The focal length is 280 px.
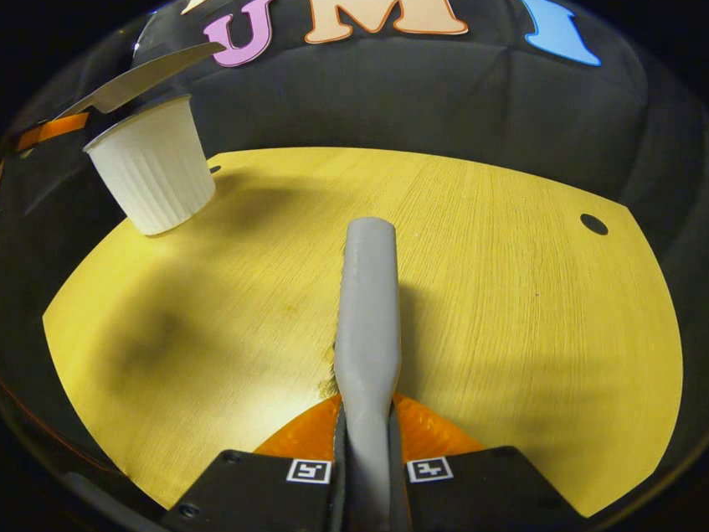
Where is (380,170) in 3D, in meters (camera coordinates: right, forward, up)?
(0.035, 0.357, 0.154)

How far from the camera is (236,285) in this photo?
23.1 centimetres

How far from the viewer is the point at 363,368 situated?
0.353 ft

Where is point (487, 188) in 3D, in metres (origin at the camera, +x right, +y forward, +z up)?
(0.173, 0.308, 0.119)

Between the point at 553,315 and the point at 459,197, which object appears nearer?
the point at 553,315

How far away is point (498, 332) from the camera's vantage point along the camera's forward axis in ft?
0.557

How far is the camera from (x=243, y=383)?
0.533 feet

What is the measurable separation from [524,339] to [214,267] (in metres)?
0.292

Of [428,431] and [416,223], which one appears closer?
[428,431]

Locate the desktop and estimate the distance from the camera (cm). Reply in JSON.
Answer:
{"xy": [542, 310], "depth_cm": 17.6}

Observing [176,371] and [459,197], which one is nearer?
[176,371]

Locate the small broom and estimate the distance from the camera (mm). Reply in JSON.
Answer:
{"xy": [368, 310], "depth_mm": 124}

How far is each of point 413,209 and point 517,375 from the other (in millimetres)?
212

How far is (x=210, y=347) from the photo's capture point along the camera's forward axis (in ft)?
0.611

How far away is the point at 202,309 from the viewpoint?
0.215 m

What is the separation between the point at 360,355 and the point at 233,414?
0.386 ft

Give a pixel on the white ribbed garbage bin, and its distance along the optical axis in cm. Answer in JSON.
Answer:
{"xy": [153, 172], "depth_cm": 25.3}

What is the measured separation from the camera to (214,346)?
0.611 ft

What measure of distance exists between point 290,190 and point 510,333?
0.316 meters

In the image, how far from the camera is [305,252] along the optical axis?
25.1cm
